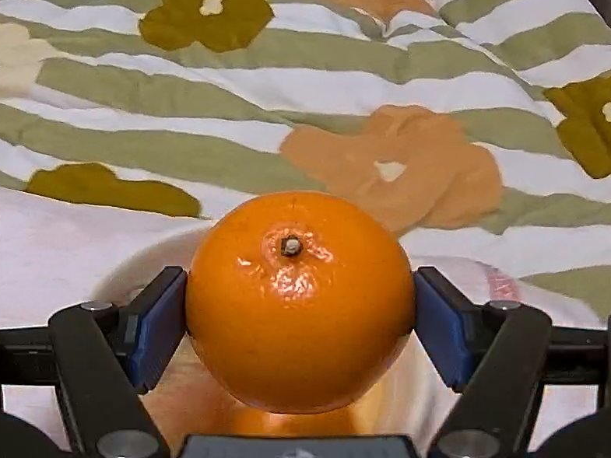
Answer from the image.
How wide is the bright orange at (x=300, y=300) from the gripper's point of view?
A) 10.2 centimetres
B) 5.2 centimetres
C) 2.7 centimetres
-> B
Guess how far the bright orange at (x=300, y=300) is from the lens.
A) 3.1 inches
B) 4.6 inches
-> B
